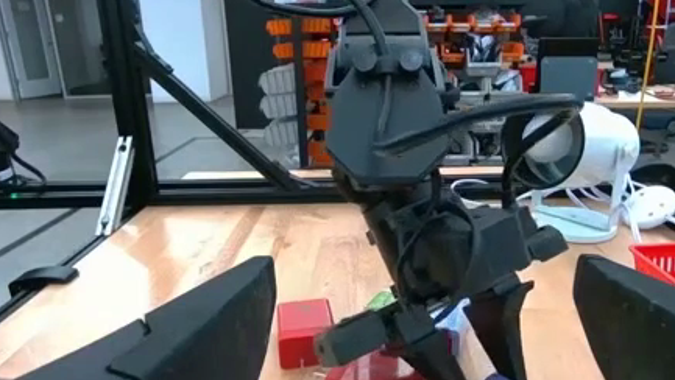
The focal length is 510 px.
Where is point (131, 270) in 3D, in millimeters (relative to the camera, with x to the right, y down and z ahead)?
(-222, 87, 564)

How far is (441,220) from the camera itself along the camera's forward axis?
285 millimetres

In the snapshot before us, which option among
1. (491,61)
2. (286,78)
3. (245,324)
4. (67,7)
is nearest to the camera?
(245,324)

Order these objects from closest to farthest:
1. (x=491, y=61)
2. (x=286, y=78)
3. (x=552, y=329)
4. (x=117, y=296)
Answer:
(x=552, y=329) → (x=117, y=296) → (x=491, y=61) → (x=286, y=78)

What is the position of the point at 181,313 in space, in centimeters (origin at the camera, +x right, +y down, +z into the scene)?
(-2.3, 1.9, 7.8)

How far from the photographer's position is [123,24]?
68.7 centimetres

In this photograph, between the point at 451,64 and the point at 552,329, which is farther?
the point at 451,64

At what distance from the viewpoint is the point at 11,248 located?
283.6 cm

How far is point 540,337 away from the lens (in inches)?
15.93

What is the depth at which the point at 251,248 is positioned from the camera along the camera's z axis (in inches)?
23.87

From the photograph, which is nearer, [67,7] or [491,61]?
[491,61]

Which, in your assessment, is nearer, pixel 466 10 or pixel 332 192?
pixel 332 192

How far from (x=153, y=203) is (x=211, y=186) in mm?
86

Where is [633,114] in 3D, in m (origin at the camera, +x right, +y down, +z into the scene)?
(1.311, -0.335, 2.125)

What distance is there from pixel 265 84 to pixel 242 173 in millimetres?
2116

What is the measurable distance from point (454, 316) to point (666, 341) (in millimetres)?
318

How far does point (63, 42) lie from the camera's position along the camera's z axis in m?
5.233

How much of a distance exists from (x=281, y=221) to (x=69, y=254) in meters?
0.254

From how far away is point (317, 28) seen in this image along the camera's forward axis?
2.565 meters

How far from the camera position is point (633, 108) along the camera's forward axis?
208.5 cm

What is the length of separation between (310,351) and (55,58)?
5826mm

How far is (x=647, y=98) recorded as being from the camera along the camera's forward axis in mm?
2072

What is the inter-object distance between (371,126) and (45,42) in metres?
5.926
